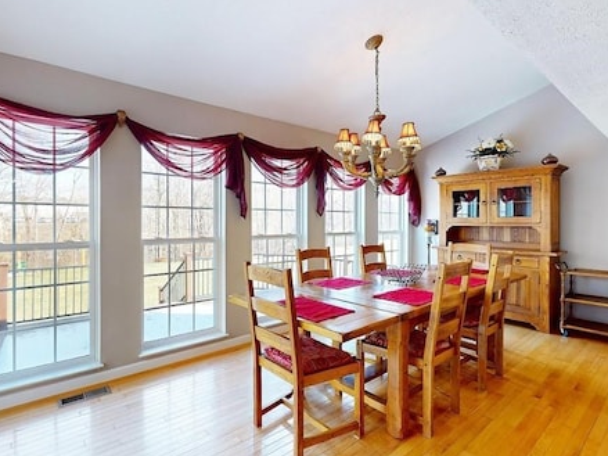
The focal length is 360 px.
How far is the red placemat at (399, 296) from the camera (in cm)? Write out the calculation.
Edges: (376, 294), (431, 301)
Real size ≈ 36.7 cm
Apparent size = √((431 - 376)² + (301 - 294)²) = 55 px
Distance = focal length · real size / apparent size = 360 · 36.7 / 55 = 240.2 cm
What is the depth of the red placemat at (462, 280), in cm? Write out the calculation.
Edges: (445, 279), (485, 283)
Real size ≈ 31.9 cm
Apparent size = √((485 - 445)² + (283 - 279)²) = 40 px
Distance = focal length · real size / apparent size = 360 · 31.9 / 40 = 287.1 cm
